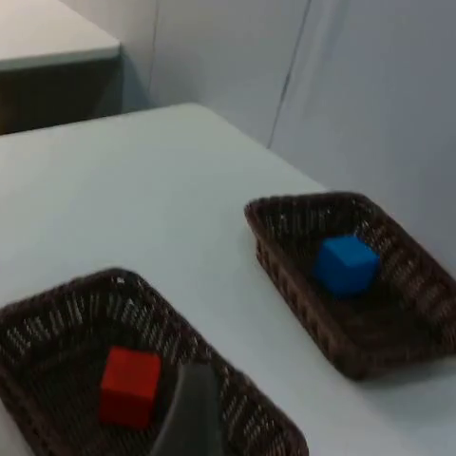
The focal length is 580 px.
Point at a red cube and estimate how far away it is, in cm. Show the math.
Pixel: (131, 374)
Edges: (122, 425), (135, 352)
Size in pixels = √((135 − 122)² + (425 − 352)²) = 74 px
Physical size ≈ 6.6 cm
Depth = focal length × physical size ÷ size in pixels = 580 × 6.6 ÷ 74 = 51.7 cm
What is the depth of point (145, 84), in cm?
130.7
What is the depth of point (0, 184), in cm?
84.8
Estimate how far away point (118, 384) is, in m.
0.511
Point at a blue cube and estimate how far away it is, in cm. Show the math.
Pixel: (347, 263)
Edges: (333, 294), (357, 238)
Size in pixels = √((357 − 333)² + (294 − 238)²) = 61 px
Physical size ≈ 7.6 cm
Depth = focal length × physical size ÷ size in pixels = 580 × 7.6 ÷ 61 = 72.3 cm
